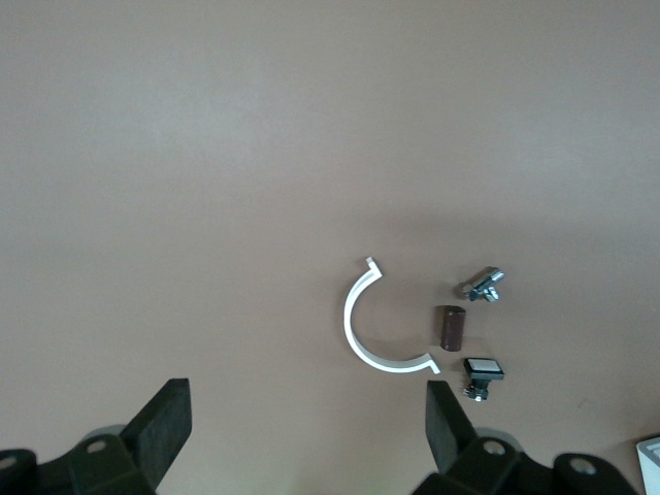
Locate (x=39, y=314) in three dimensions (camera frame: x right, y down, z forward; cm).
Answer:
(-44.0, 9.3, 59.3)

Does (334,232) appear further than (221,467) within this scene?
No

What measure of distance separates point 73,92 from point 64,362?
0.398 m

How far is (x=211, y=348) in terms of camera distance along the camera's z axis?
60.4 centimetres

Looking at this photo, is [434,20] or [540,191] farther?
[540,191]

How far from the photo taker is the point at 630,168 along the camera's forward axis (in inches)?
21.54

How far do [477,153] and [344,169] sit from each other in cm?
18.3

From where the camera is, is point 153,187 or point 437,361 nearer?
point 153,187

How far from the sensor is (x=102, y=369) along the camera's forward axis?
0.612 metres

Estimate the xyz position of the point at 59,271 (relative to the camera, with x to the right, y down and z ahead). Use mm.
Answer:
(-401, 29, 579)

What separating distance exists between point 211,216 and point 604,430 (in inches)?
27.43

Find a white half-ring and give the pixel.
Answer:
[352,335]

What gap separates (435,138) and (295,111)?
0.631ft

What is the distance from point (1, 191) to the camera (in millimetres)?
555

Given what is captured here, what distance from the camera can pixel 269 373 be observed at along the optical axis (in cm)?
61.3

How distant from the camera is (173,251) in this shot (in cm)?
57.3

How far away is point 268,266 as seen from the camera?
0.578m

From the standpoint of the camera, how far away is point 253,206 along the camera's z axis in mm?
560
